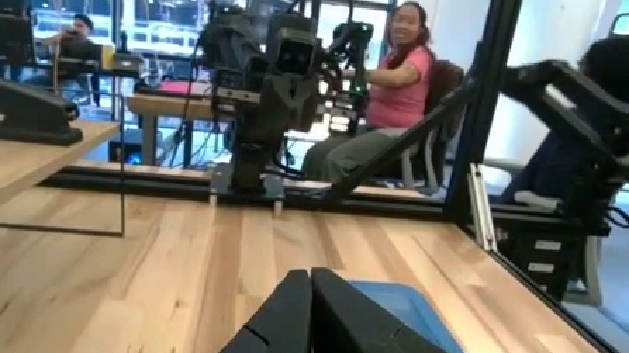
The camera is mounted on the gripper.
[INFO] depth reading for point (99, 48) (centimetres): 364
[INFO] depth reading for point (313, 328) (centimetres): 9
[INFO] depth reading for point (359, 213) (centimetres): 80
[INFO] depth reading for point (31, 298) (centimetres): 40
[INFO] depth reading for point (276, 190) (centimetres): 77
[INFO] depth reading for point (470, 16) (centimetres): 365
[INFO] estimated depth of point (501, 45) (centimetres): 76
